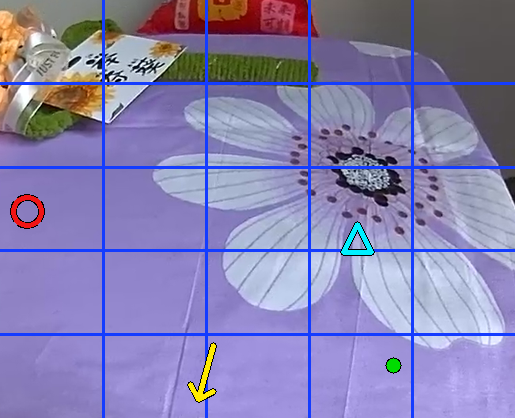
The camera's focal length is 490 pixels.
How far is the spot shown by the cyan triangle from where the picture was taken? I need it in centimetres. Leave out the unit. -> 27.0
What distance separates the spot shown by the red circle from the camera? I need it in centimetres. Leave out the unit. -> 27.6
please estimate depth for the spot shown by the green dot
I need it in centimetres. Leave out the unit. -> 21.3
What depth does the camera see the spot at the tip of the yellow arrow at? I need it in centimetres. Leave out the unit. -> 19.4
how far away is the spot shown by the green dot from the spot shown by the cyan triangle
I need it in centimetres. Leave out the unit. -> 7.9
